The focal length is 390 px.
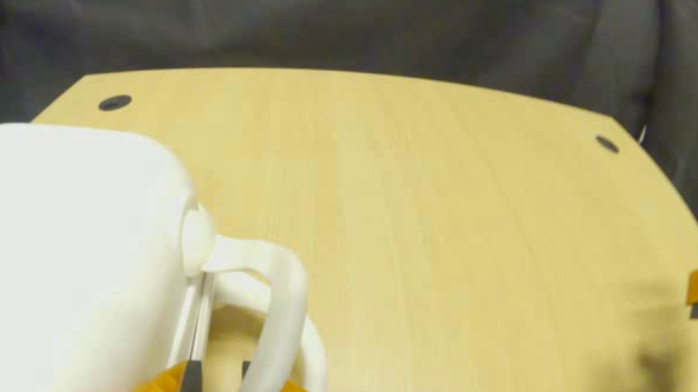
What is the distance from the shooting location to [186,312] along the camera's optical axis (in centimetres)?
14.6

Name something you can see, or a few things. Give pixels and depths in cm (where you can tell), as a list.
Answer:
- wooden table [483, 254]
- suitcase [0, 301]: 9.1 cm

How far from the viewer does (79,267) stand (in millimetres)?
117

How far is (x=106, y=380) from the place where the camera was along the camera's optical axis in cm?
9.7

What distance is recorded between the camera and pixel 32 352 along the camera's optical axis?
3.36 inches

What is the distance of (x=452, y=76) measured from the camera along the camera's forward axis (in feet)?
2.310

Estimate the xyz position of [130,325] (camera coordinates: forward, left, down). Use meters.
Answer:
(0.116, 0.078, 0.056)

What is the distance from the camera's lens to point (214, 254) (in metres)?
0.157

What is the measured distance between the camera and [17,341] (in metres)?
0.085

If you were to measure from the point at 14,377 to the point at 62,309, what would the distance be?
36 mm

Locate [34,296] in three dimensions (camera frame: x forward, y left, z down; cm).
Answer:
(10.0, 11.4, 4.4)

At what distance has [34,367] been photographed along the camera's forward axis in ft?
0.270
